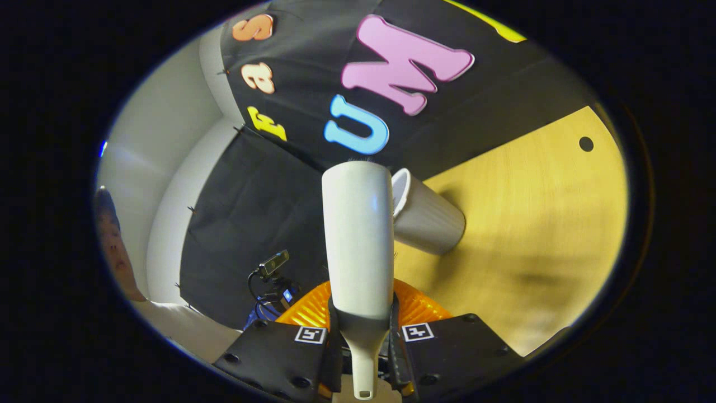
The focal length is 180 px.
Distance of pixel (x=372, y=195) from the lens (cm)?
About 8.6 cm.
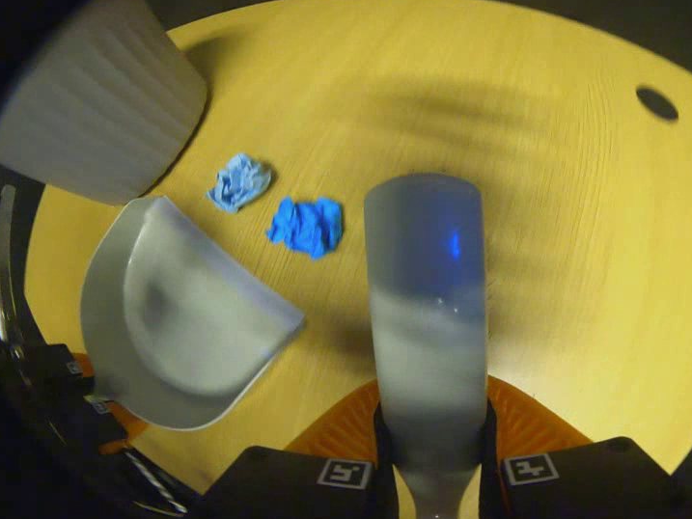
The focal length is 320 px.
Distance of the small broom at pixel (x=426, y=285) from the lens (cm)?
About 8.4 cm.
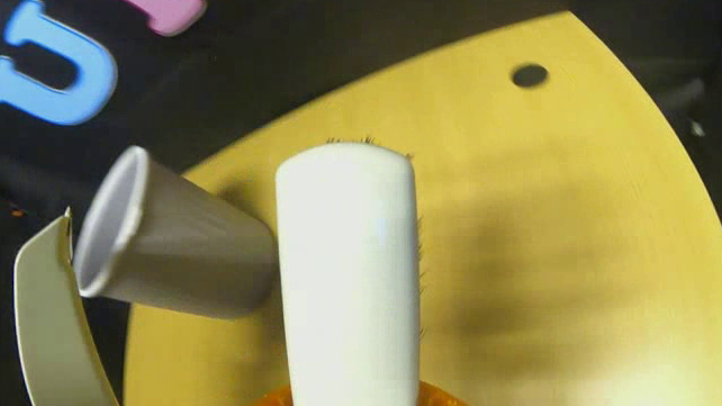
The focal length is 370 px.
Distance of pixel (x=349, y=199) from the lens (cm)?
About 8.4 cm.
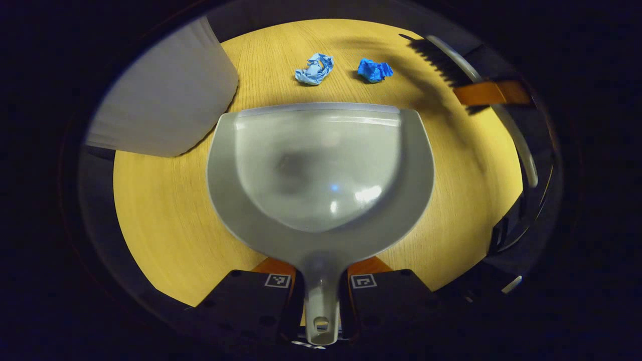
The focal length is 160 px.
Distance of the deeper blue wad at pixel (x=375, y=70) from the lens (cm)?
About 12.4 cm.
